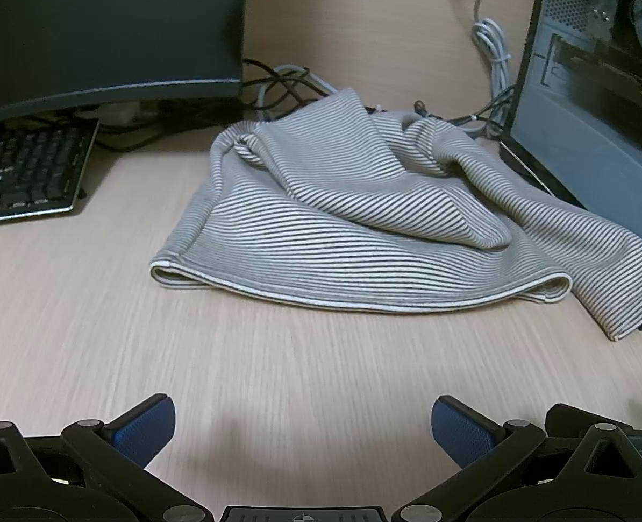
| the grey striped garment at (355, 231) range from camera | 11.8in |
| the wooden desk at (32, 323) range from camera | 9.2in |
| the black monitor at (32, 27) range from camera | 10.2in |
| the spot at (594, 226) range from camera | 11.2in |
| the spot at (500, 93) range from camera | 19.8in |
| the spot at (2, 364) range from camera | 8.0in |
